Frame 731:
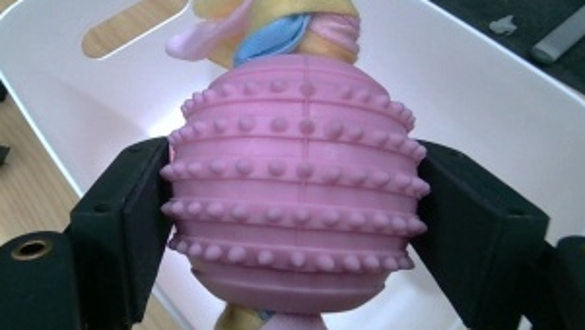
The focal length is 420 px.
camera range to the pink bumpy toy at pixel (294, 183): 7 cm
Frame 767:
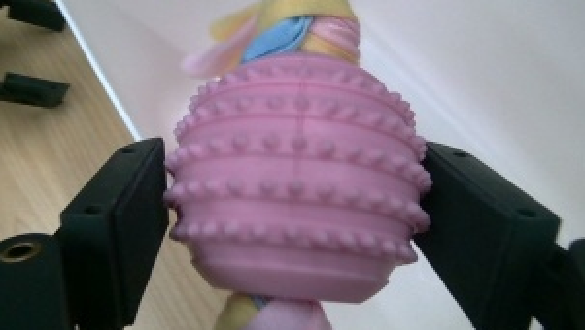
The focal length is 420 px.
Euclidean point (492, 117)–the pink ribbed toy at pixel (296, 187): 23 cm
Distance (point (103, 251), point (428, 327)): 21 cm
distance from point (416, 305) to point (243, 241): 19 cm
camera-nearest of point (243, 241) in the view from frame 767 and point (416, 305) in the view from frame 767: point (243, 241) in the view from frame 767
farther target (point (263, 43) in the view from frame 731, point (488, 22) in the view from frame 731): point (488, 22) in the view from frame 731
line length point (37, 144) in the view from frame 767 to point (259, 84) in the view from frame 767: 26 cm
